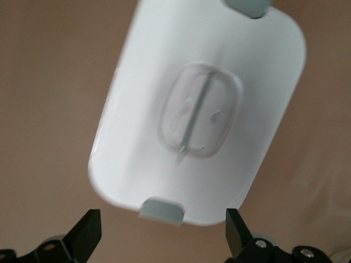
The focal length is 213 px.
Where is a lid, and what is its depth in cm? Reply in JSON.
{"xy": [219, 61], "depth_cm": 27.7}
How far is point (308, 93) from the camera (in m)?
0.47
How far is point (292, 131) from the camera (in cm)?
47.8
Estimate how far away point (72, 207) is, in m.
0.43
